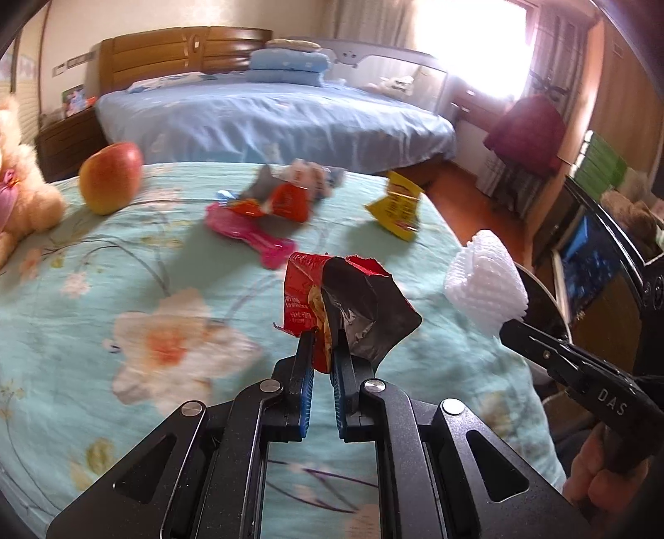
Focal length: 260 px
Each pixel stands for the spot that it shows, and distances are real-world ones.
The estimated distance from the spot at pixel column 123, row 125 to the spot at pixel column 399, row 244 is 753 millimetres.
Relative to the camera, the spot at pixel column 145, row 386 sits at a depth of 123 millimetres.
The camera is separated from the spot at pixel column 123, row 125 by 456 millimetres.
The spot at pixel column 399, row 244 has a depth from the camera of 263 millimetres.
